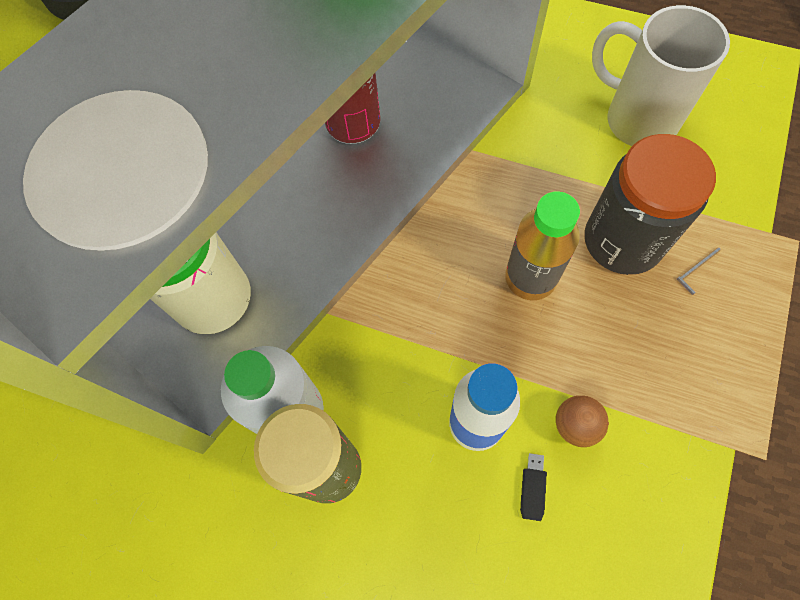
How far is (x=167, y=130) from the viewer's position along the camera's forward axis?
0.327 m

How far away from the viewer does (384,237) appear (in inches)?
21.49

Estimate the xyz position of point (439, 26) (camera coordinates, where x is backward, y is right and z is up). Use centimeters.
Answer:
(-61.3, 4.0, 27.4)

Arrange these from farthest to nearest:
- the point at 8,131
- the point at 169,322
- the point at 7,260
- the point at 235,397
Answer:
1. the point at 169,322
2. the point at 235,397
3. the point at 8,131
4. the point at 7,260

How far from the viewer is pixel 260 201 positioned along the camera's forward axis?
56.4 centimetres

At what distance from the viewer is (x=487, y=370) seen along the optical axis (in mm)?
382

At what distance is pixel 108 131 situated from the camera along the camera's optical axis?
32.9 centimetres

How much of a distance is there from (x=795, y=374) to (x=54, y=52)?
1.530m

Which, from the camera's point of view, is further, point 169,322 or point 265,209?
point 265,209

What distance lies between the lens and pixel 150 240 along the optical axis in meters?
0.308

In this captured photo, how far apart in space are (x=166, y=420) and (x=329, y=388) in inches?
5.62

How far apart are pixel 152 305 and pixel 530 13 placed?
410 millimetres

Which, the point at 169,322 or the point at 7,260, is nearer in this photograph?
the point at 7,260

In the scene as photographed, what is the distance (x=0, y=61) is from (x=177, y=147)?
489 millimetres

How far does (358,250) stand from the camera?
54.2 centimetres

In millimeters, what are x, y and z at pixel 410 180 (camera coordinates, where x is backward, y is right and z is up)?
(-566, 10, 110)

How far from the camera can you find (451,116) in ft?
1.934
